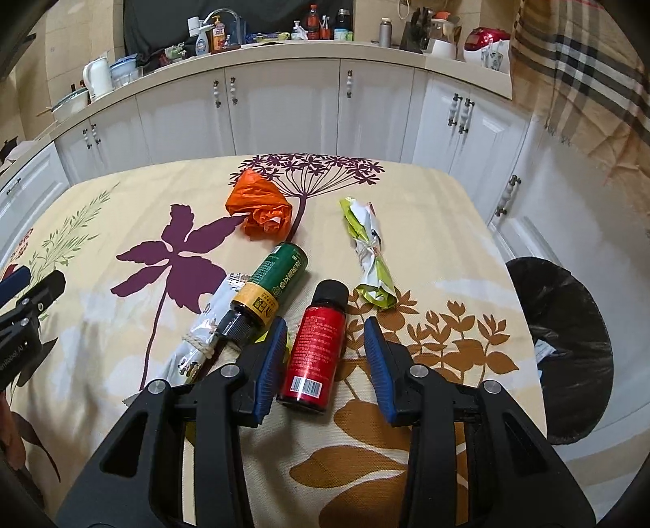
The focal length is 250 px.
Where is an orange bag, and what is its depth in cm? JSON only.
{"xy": [254, 195], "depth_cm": 17.0}
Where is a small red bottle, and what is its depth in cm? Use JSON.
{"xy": [317, 351], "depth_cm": 10.9}
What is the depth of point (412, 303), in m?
0.149
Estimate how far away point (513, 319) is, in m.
0.136
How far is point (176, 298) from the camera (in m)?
0.148
